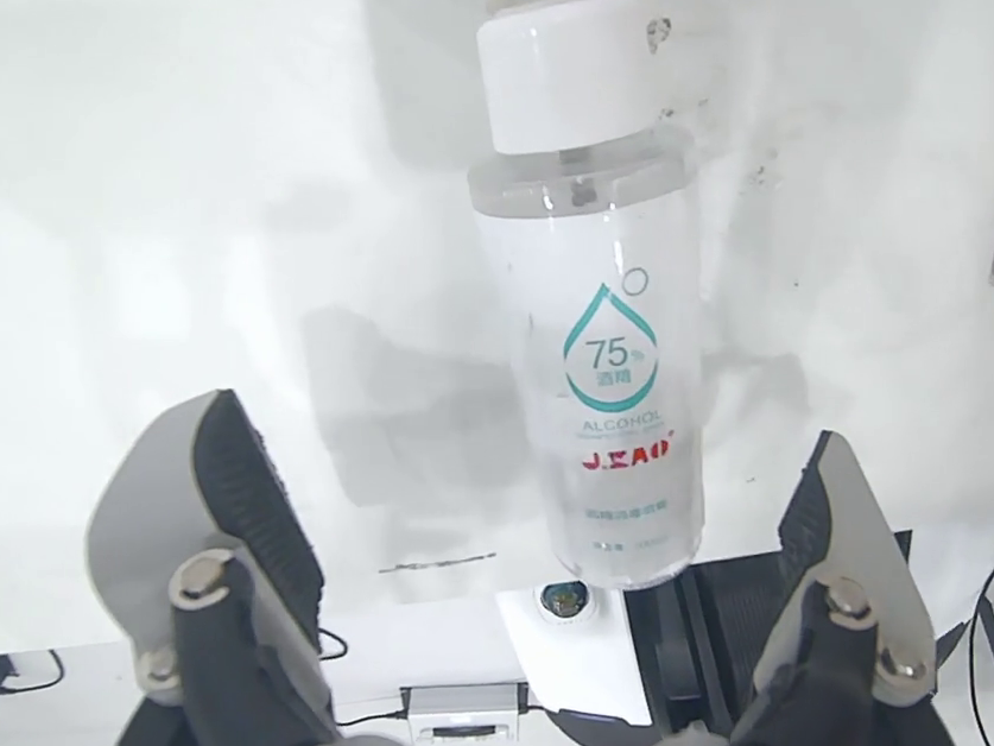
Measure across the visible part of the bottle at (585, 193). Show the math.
Physical span: about 3.6 cm
Edge pixels: (474, 206), (695, 181)
Span in pixels = sqrt((695 - 474)^2 + (206 - 181)^2) = 222 px
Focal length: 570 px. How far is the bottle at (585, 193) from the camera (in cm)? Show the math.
Distance = focal length * physical span / span in pixels = 570 * 3.6 / 222 = 9.2 cm
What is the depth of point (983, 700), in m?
1.36
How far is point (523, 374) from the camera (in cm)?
10.9
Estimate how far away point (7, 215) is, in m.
0.11
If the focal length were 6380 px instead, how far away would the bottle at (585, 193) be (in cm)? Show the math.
Distance = focal length * physical span / span in pixels = 6380 * 3.6 / 222 = 103.5 cm
